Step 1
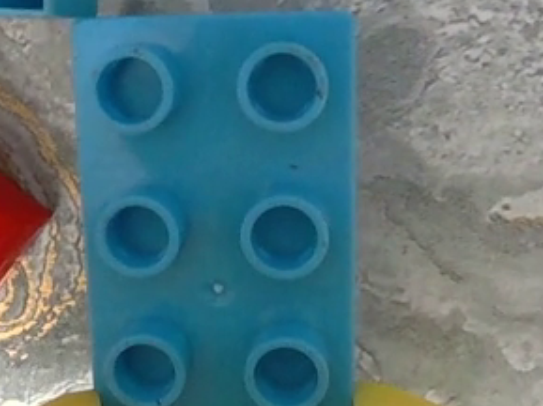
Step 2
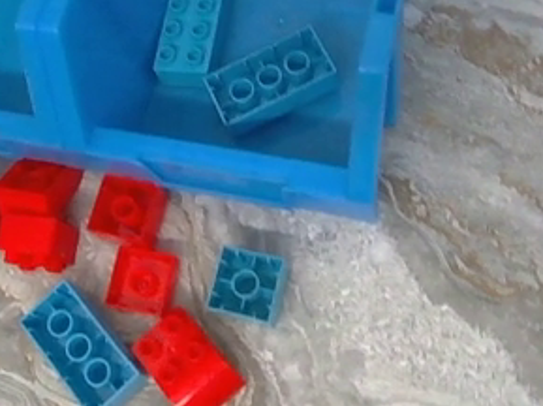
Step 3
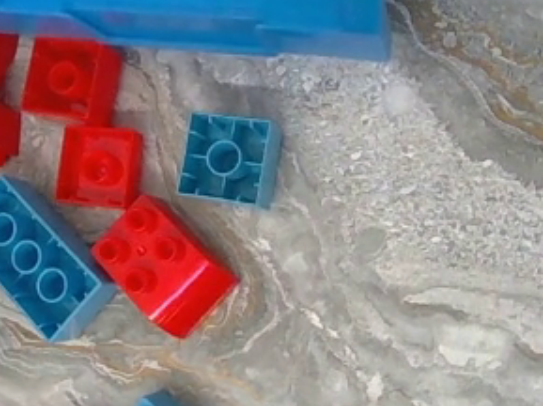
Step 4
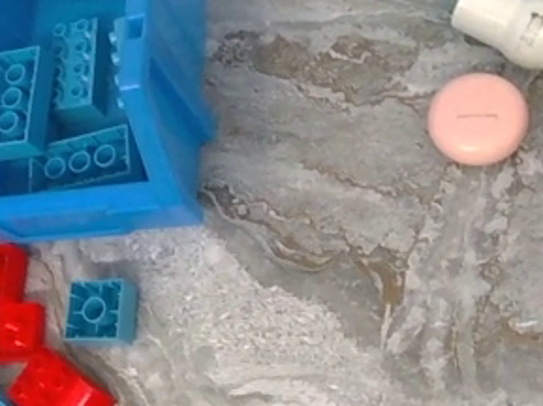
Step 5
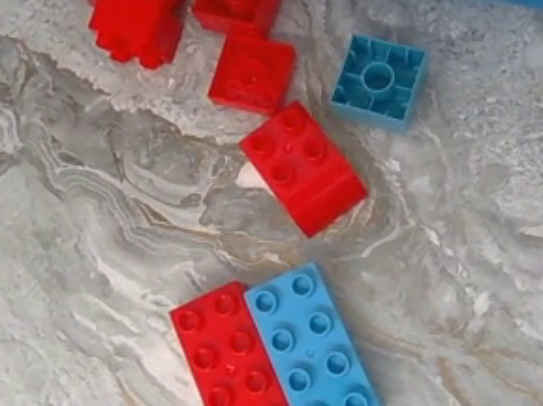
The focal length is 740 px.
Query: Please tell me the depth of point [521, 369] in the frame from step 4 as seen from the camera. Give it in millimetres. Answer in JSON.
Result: {"result_mm": 347}
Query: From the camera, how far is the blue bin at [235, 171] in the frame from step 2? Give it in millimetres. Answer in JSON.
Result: {"result_mm": 333}
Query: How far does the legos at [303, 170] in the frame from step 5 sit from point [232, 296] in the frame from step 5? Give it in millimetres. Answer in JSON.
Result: {"result_mm": 59}
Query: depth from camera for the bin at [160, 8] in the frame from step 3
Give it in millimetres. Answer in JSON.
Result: {"result_mm": 242}
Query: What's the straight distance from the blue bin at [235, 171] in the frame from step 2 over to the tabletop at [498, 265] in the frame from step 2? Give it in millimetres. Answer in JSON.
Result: {"result_mm": 135}
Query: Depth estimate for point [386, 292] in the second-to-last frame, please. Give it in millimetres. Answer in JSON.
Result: {"result_mm": 374}
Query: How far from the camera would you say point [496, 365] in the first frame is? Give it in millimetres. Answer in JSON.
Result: {"result_mm": 107}
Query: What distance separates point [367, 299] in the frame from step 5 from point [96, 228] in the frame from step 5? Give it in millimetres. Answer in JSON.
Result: {"result_mm": 127}
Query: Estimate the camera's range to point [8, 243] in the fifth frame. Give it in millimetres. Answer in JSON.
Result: {"result_mm": 345}
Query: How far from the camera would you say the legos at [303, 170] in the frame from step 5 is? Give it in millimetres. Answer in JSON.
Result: {"result_mm": 304}
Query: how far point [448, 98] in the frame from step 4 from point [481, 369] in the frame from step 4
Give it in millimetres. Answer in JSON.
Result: {"result_mm": 134}
